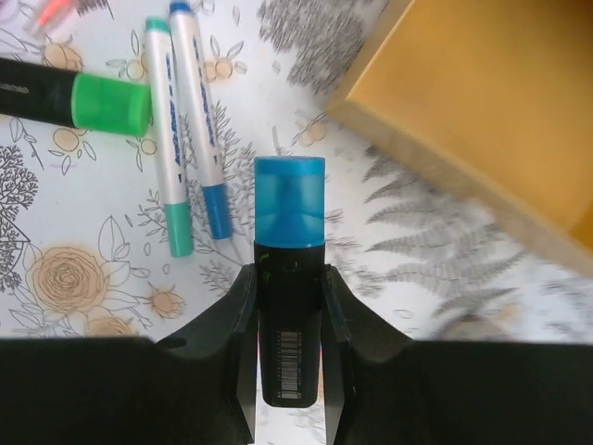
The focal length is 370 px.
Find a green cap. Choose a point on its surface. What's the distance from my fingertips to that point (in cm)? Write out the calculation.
Where the fingertips would meet: at (293, 273), depth: about 14.9 cm
Green cap: at (109, 106), depth: about 17.5 cm
Forward = object depth - fingertip depth = 17.5 - 14.9 = 2.6 cm
Right of the fingertips: about -8.9 cm
Down from the fingertips: about -7.7 cm
Total distance = sqrt(forward^2 + right^2 + down^2) = sqrt(2.6^2 + (-8.9)^2 + (-7.7)^2) = 12.1 cm
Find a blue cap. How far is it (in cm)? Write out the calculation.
Location: (289, 181)
Opposite edges: (290, 157), (290, 247)
Size in pixels = 247 - 157 = 90 px
True size: about 3.0 cm
Depth = focal length * true size / size in pixels = 370 * 3.0 / 90 = 12.3 cm
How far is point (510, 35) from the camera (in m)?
0.209
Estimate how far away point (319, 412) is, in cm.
24.1
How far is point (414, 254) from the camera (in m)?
0.230
